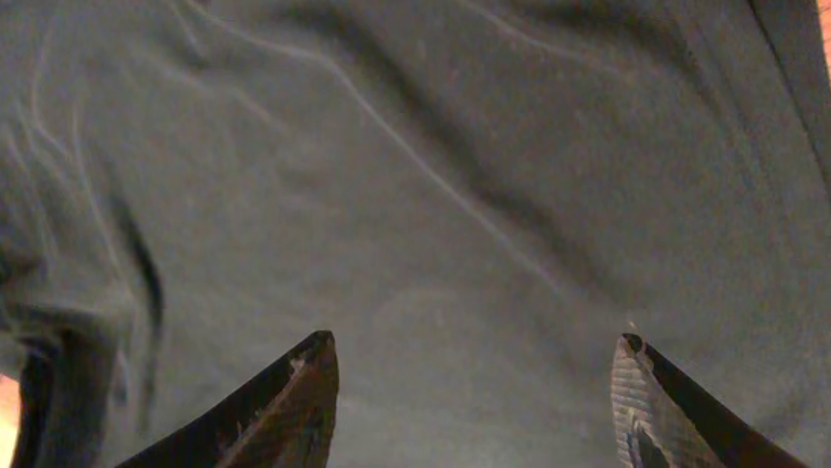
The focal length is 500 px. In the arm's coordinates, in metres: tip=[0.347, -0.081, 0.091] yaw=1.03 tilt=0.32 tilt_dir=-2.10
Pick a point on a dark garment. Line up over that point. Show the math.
Dark garment: at (445, 138)
Spot straight below the gripper: (567, 173)
Offset right in the picture ≈ -0.049 m
Offset up in the picture ≈ 0.008 m
Picture right, in the arm's axes = (cos(yaw), sin(yaw)) = (cos(1.03), sin(1.03)) = (0.515, 0.857)
Picture up, in the arm's axes = (-sin(yaw), cos(yaw)) = (-0.857, 0.515)
Move = offset right · picture right + offset up · picture up = -0.049 · (0.515, 0.857) + 0.008 · (-0.857, 0.515) = (-0.032, -0.038) m
Target = tip + move = (0.347, -0.081) + (-0.032, -0.038) = (0.315, -0.119) m
Distance to move = √((-0.032)² + (-0.038)²) = 0.050 m
Lined up to begin with (within 0.02 m)? 0.050 ≥ 0.02, so no
